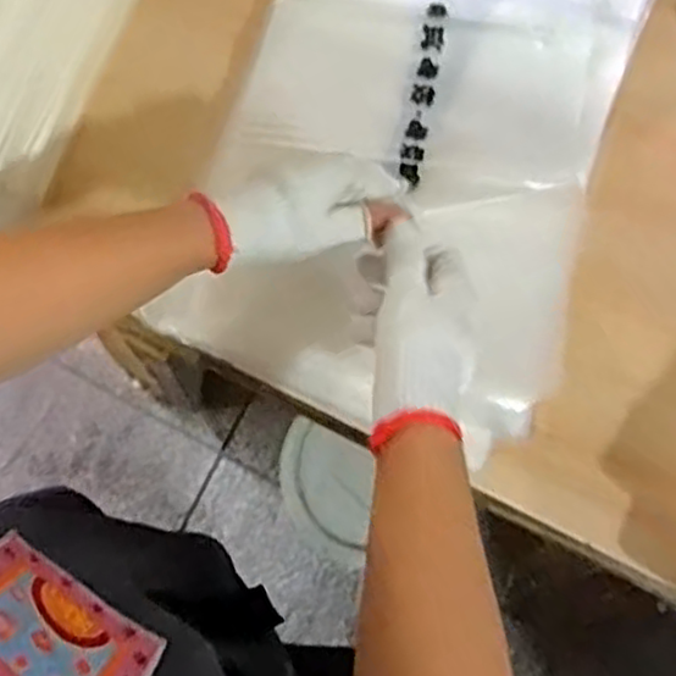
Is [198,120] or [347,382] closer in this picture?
[347,382]

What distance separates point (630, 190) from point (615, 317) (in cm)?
11.4

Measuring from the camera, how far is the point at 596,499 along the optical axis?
1.944 feet

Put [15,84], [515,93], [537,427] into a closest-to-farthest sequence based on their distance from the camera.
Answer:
1. [15,84]
2. [537,427]
3. [515,93]

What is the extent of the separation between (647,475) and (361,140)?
1.054 feet

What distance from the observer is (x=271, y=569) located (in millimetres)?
1379

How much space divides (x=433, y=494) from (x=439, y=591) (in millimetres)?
46

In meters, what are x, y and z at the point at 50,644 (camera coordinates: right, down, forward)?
(-0.106, 0.110, 0.306)

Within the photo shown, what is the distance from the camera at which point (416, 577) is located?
0.427 meters

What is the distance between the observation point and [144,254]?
465 mm

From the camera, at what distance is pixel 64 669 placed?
0.991 ft

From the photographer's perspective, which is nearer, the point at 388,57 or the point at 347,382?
the point at 347,382

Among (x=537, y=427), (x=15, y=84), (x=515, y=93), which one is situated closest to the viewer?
(x=15, y=84)

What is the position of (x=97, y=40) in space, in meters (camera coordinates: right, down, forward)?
(-0.214, -0.262, 0.652)

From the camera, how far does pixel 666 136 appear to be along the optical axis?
686 mm

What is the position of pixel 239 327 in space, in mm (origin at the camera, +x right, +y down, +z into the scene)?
(-78, -10, 618)

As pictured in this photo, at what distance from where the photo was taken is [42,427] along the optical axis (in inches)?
56.94

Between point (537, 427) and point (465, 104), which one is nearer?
point (537, 427)

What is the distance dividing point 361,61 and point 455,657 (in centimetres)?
48.2

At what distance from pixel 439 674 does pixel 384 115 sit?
43.0cm

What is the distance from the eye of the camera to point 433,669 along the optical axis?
0.402m

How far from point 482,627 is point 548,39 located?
48.6 cm

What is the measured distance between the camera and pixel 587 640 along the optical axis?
4.330 ft
